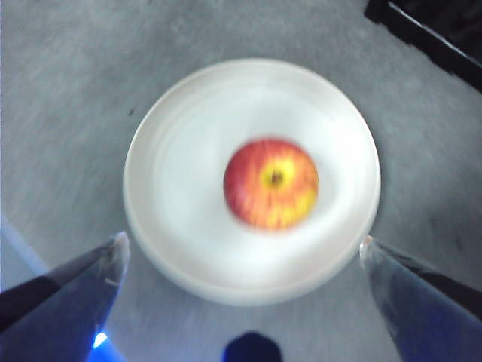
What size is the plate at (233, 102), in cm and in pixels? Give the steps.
True size: about 20.3 cm
Edges: (123, 182), (379, 182)
Size in the image = 379 - 123 = 256 px
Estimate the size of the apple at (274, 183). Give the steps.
True size: about 6.3 cm
Edges: (223, 180), (317, 186)
Size in the image = sqrt((317 - 223)^2 + (186 - 180)^2) = 94 px
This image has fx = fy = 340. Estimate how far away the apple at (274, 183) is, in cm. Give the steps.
Depth = focal length * true size / size in the image = 340 * 6.3 / 94 = 22.8 cm
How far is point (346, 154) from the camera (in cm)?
28.2
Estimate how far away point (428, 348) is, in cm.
7.4
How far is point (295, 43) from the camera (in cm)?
32.4
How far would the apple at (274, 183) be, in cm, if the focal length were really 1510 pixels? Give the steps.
Depth = focal length * true size / size in the image = 1510 * 6.3 / 94 = 101.2 cm
